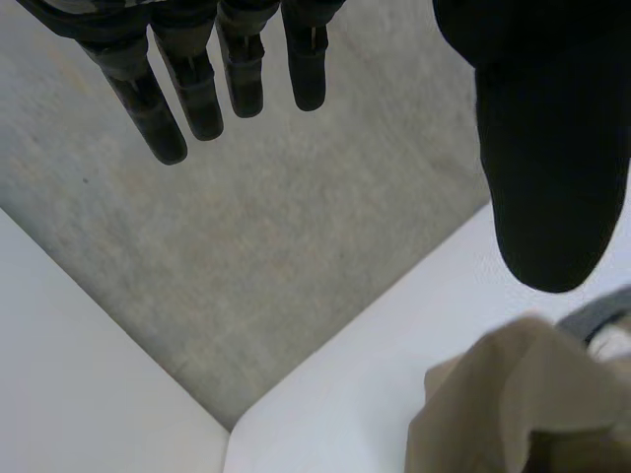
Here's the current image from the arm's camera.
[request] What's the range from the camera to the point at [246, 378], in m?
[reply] 0.684
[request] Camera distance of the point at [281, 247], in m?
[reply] 0.660
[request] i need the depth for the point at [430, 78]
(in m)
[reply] 0.648
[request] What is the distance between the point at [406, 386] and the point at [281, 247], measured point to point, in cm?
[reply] 31.6
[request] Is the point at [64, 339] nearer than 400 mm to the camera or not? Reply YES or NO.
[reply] NO
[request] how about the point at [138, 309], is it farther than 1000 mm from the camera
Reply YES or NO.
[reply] NO
